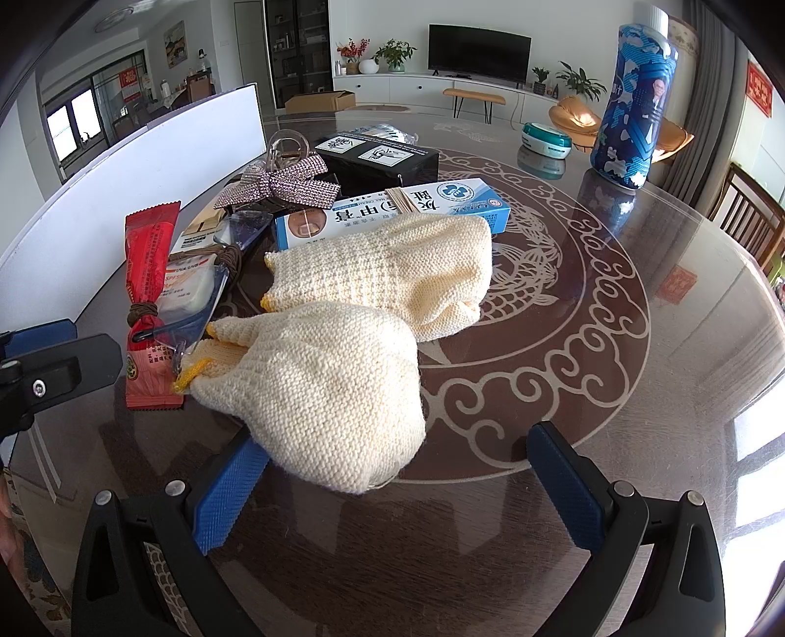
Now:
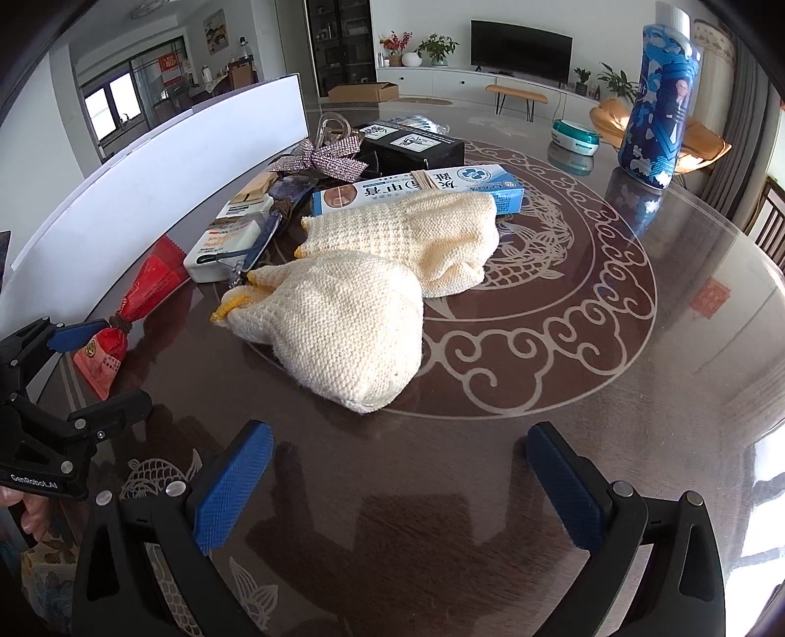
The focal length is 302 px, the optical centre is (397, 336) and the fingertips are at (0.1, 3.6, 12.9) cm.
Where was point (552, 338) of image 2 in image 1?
[555, 374]
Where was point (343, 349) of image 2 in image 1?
[339, 441]
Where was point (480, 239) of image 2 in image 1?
[478, 274]
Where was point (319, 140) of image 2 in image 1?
[271, 165]
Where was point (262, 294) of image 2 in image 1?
[226, 353]
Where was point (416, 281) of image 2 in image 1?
[408, 330]
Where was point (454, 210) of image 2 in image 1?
[447, 242]
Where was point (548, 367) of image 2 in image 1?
[554, 408]
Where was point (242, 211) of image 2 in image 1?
[199, 243]
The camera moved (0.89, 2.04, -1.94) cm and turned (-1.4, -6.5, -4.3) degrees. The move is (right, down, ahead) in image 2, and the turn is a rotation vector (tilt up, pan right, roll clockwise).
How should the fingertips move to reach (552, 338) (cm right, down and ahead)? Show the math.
Same point in image 1: (555, 374)
Lens distortion: large, but it mostly cancels out here
Without the rotation = (555, 374) rotated by (1.4, 6.5, 4.3) degrees = (598, 383)
Parallax in x = 598 - 552 = 46 px
Pixels from centre = 598 - 397 = 201 px
Depth = (focal length * move right - pixels from centre * move ahead) / parallax = (302 * 0.89 - 201 * (-1.94)) / 46 = (268.78 - (-389.94)) / 46 = 658.72 / 46 = 14.3 cm
Right of the camera ~ 8.1 cm
Down from the camera ~ 0.1 cm
Offset = (right, down, depth) - fingertips = (8.1, 0.1, 14.3) - (0.1, 3.6, 12.9) = (8.0, -3.5, 1.4) cm
Between the fingers? no
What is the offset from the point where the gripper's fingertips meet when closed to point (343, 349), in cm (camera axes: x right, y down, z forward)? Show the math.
Same point in image 1: (339, 441)
Lens distortion: small
Without the rotation = (339, 441) rotated by (1.4, 6.5, 4.3) degrees = (367, 428)
Parallax in y = 428 - 349 = 79 px
Pixels from centre = 428 - 336 = 92 px
Depth = (focal length * move down - pixels from centre * move ahead) / parallax = (302 * 2.04 - 92 * (-1.94)) / 79 = (616.08 - (-178.48)) / 79 = 794.56 / 79 = 10.1 cm
Right of the camera = (x - centre x) * depth / focal length = (343 - 397) * 10.1 / 302 = -1.8 cm
Down from the camera = (y - centre y) * depth / focal length = (349 - 336) * 10.1 / 302 = 0.4 cm
Offset = (right, down, depth) - fingertips = (-1.8, 0.4, 10.1) - (0.1, 3.6, 12.9) = (-1.9, -3.2, -2.8) cm
Between the fingers? no
